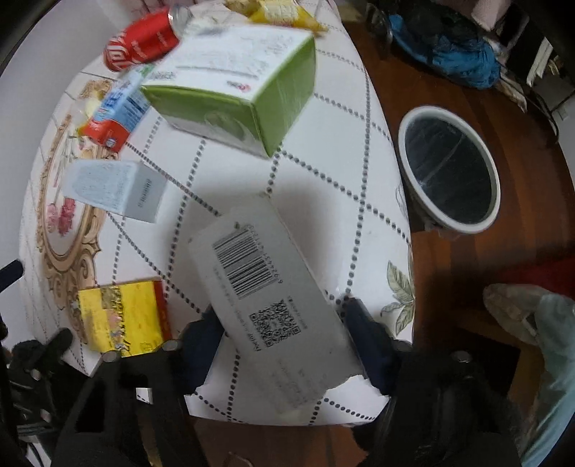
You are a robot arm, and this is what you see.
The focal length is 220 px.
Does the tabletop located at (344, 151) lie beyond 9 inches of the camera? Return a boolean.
False
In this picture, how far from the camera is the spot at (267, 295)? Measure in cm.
9.3 centimetres
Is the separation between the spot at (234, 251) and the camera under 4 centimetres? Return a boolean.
False
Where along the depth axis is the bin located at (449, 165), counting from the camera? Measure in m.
0.390 metres
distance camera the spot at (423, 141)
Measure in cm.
37.9 centimetres
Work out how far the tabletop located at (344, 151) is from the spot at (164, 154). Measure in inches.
5.2 inches
